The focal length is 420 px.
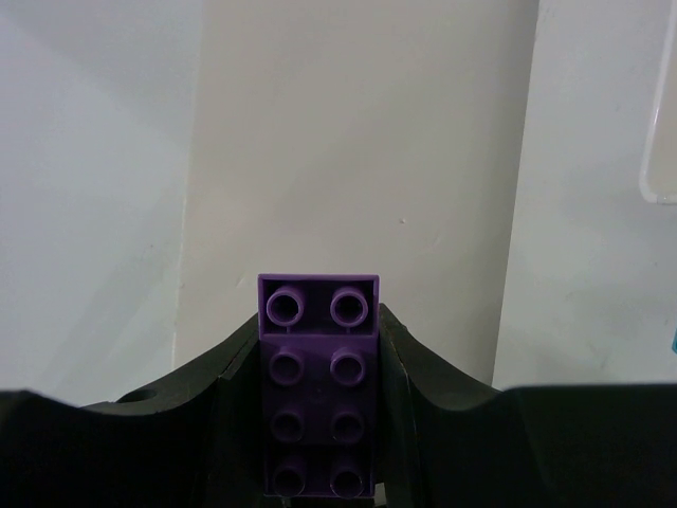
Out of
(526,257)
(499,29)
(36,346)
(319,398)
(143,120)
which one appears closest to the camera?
(319,398)

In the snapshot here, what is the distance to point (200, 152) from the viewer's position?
0.72 meters

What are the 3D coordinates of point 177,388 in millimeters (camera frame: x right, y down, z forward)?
(-30, 24, 77)

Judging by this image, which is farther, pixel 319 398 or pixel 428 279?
pixel 428 279

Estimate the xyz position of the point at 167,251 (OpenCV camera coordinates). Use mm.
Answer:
(-319, -10, 770)

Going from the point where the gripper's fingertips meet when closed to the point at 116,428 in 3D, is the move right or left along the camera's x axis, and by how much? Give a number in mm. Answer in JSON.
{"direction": "left", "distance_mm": 19}

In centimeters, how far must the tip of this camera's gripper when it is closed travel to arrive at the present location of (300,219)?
59.2

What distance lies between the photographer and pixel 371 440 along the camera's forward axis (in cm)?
11.2

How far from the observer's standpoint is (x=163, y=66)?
2.402ft

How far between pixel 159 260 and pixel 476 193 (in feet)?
1.92

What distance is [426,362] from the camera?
90mm

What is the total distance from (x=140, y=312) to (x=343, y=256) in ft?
1.31

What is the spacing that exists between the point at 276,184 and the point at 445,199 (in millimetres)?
294

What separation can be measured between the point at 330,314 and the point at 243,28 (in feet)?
2.41

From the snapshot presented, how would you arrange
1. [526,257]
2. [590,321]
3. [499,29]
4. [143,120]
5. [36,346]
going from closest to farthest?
[590,321]
[526,257]
[499,29]
[143,120]
[36,346]

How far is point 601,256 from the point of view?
39.4 cm

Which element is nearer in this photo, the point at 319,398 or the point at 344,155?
the point at 319,398

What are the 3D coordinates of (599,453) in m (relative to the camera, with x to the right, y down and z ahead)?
(0.019, 0.014, 0.030)

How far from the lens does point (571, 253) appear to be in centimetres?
45.2

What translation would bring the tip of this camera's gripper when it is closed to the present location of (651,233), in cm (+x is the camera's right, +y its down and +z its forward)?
(25.2, -3.8, 17.9)

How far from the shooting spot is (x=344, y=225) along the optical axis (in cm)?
73.0

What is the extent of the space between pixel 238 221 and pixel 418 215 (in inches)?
12.35

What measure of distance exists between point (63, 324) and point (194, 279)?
285 mm

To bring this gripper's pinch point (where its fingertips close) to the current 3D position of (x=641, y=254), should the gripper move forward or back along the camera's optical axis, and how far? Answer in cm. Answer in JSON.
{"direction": "forward", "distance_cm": 18.8}

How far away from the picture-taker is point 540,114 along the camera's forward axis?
0.58 m

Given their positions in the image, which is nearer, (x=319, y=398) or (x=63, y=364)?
(x=319, y=398)

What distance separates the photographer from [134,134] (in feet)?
2.45
